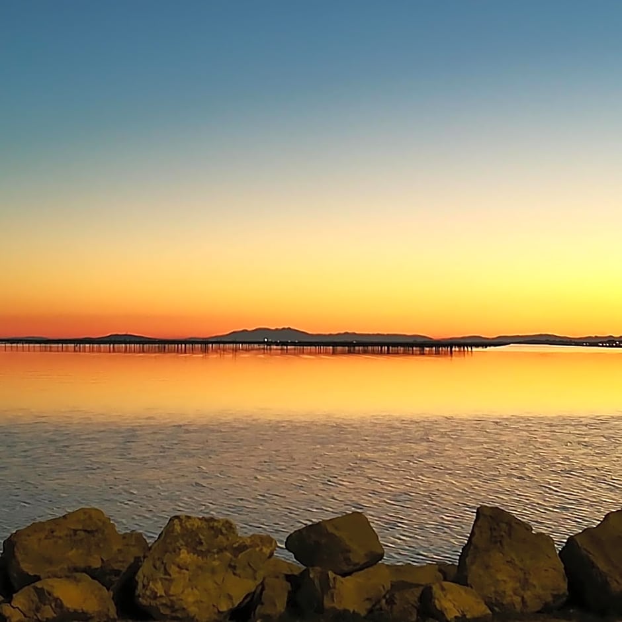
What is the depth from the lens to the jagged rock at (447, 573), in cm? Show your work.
Edge pixels: (437, 567), (458, 567)
Real size parallel to the image plane: about 28.5 cm
Size in the image = 458 - 437 = 21 px
Focal length: about 780 px
Depth = focal length * real size / size in the image = 780 * 28.5 / 21 = 1058.6 cm
